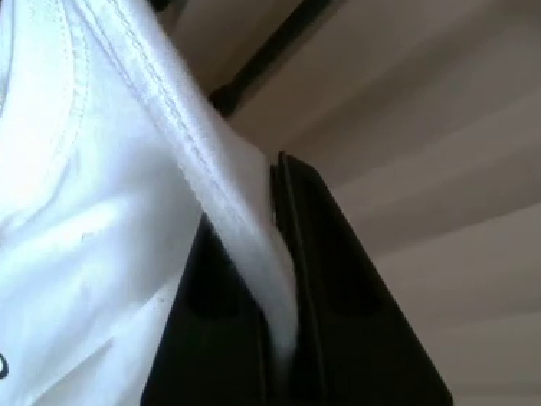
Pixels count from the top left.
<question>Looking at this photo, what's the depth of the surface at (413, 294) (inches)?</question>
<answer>35.8</answer>
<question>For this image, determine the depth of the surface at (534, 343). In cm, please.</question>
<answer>79.9</answer>
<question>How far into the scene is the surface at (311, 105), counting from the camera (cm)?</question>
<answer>80.3</answer>
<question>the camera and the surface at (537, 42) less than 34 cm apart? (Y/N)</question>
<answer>N</answer>
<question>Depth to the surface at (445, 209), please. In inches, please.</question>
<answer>29.7</answer>
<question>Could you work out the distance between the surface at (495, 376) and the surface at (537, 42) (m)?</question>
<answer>0.629</answer>
